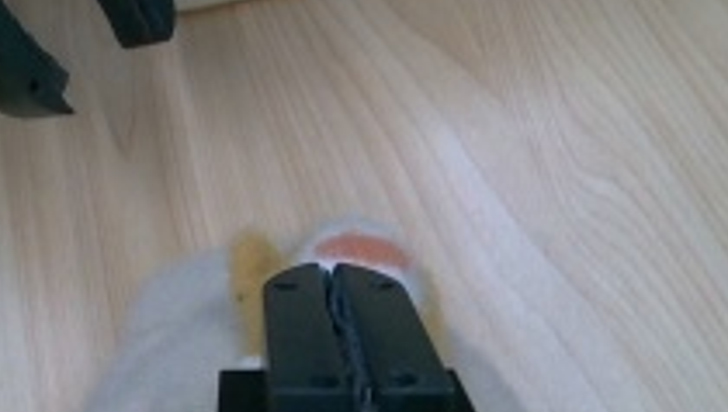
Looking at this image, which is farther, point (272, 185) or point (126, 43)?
point (272, 185)

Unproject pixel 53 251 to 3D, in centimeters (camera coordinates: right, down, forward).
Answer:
(-9.9, 1.4, 22.9)

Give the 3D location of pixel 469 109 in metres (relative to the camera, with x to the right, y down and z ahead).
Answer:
(0.036, -0.033, 0.274)

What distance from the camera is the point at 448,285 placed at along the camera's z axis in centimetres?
24.0

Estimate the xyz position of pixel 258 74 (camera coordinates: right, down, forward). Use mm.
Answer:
(-38, -47, 271)

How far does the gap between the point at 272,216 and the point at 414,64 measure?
0.264ft

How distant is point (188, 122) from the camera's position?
258 millimetres

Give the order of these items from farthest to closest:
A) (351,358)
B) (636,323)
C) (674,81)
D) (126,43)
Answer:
(674,81)
(636,323)
(126,43)
(351,358)

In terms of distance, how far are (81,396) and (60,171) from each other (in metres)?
0.078

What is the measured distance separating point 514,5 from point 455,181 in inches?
3.24

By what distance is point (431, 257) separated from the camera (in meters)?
0.244

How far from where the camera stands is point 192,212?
0.242m

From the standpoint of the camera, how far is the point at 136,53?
26.9 centimetres

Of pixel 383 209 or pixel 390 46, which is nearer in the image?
pixel 383 209

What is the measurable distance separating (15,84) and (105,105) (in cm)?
9.5

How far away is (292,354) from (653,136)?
223mm

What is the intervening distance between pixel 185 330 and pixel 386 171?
8.7 centimetres

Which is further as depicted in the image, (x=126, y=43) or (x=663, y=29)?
(x=663, y=29)

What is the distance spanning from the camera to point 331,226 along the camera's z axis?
242 mm

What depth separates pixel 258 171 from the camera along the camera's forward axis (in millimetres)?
252

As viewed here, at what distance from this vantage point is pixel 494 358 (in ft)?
0.756

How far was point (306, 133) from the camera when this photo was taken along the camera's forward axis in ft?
0.857

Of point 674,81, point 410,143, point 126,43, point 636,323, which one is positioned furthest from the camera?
point 674,81
